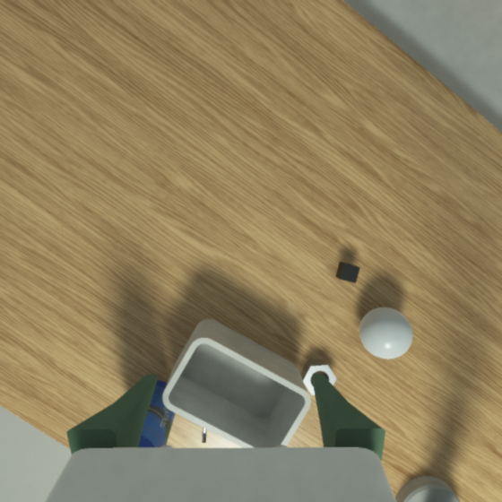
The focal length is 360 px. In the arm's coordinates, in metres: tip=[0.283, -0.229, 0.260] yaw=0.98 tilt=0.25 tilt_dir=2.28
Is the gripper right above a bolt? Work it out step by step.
Bolt: pixel (203, 436)
Spot straight below the gripper: (232, 272)
Error right in the picture ≈ -0.042 m
Error up in the picture ≈ -0.217 m
Picture right, in the arm's axes = (cos(yaw), sin(yaw)) = (cos(0.98), sin(0.98)) = (0.557, 0.830)
Picture up, in the arm's axes = (-sin(yaw), cos(yaw)) = (-0.830, 0.557)
Move = error right × picture right + error up × picture up = -0.042 × (0.557, 0.830) + (-0.217) × (-0.830, 0.557) = (0.157, -0.156) m
Target = tip + move = (0.283, -0.229) + (0.157, -0.156) = (0.440, -0.385) m
Distance to move = √(0.157² + (-0.156)²) = 0.221 m
Lined up (within 0.02 m)? 0.221 ≥ 0.02, so no
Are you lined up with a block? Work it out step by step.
Block: pixel (347, 272)
Spot straight below the gripper: (232, 272)
Error right in the picture ≈ 0.145 m
Error up in the picture ≈ 0.001 m
Picture right, in the arm's axes = (cos(yaw), sin(yaw)) = (cos(0.98), sin(0.98)) = (0.557, 0.830)
Picture up, in the arm's axes = (-sin(yaw), cos(yaw)) = (-0.830, 0.557)
Move = error right × picture right + error up × picture up = 0.145 × (0.557, 0.830) + 0.001 × (-0.830, 0.557) = (0.080, 0.121) m
Target = tip + move = (0.283, -0.229) + (0.080, 0.121) = (0.363, -0.108) m
Distance to move = √(0.080² + 0.121²) = 0.145 m
Lined up (within 0.02 m)? 0.145 ≥ 0.02, so no
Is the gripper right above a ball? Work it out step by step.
Ball: pixel (385, 333)
Spot straight below the gripper: (232, 272)
Error right in the picture ≈ 0.179 m
Error up in the picture ≈ -0.066 m
Picture right, in the arm's axes = (cos(yaw), sin(yaw)) = (cos(0.98), sin(0.98)) = (0.557, 0.830)
Picture up, in the arm's axes = (-sin(yaw), cos(yaw)) = (-0.830, 0.557)
Move = error right × picture right + error up × picture up = 0.179 × (0.557, 0.830) + (-0.066) × (-0.830, 0.557) = (0.154, 0.112) m
Target = tip + move = (0.283, -0.229) + (0.154, 0.112) = (0.437, -0.117) m
Distance to move = √(0.154² + 0.112²) = 0.190 m
Lined up (within 0.02 m)? 0.190 ≥ 0.02, so no
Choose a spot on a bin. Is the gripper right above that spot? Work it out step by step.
Bin: pixel (237, 388)
Spot straight below the gripper: (232, 272)
Error right in the picture ≈ 0.003 m
Error up in the picture ≈ -0.155 m
Picture right, in the arm's axes = (cos(yaw), sin(yaw)) = (cos(0.98), sin(0.98)) = (0.557, 0.830)
Picture up, in the arm's axes = (-sin(yaw), cos(yaw)) = (-0.830, 0.557)
Move = error right × picture right + error up × picture up = 0.003 × (0.557, 0.830) + (-0.155) × (-0.830, 0.557) = (0.130, -0.084) m
Target = tip + move = (0.283, -0.229) + (0.130, -0.084) = (0.413, -0.313) m
Distance to move = √(0.130² + (-0.084)²) = 0.155 m
Lined up (within 0.02 m)? 0.155 ≥ 0.02, so no
